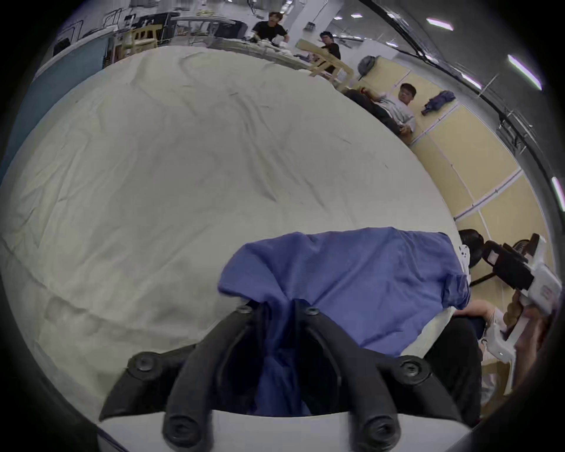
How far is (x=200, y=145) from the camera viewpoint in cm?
15.3

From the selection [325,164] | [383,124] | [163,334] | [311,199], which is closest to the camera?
[163,334]

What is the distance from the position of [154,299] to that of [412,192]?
1.948ft

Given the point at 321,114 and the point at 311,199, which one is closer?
the point at 311,199

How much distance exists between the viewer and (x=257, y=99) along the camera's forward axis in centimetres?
25.3

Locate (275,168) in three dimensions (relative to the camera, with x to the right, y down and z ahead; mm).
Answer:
(-8, -66, 182)

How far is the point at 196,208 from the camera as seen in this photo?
12.4 centimetres

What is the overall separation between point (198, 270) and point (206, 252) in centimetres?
1.5

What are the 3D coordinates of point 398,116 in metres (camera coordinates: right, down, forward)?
(1.194, -1.145, 1.212)

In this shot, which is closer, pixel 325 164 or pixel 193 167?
pixel 193 167

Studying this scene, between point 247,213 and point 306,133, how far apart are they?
199mm

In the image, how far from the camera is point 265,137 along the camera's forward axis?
0.201m

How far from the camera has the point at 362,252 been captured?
16.1cm

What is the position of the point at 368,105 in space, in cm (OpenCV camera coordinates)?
(80.5, -113.6, 116.1)

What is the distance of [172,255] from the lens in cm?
10.2

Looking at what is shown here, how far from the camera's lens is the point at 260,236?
137 mm

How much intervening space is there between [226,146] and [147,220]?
11.5cm

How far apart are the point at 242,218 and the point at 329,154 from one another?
0.638 ft

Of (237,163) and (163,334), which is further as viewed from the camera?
(237,163)

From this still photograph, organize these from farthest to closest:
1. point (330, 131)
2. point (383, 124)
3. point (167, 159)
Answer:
point (383, 124) → point (330, 131) → point (167, 159)

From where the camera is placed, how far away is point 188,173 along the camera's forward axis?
0.438ft

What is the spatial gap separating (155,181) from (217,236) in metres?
0.078

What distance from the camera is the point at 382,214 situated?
0.798 ft
